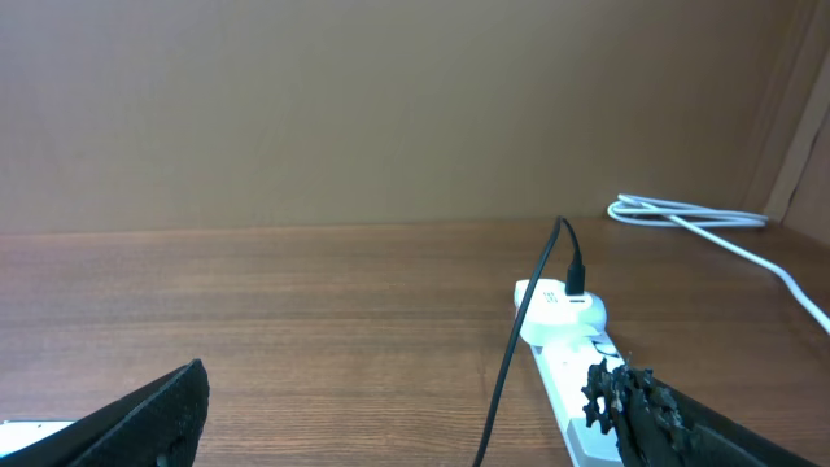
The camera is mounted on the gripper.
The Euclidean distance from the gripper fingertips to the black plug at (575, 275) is 28.3 cm.
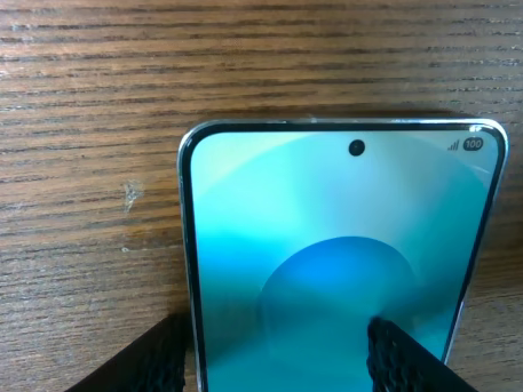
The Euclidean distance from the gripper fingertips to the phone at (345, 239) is 3.3 cm.
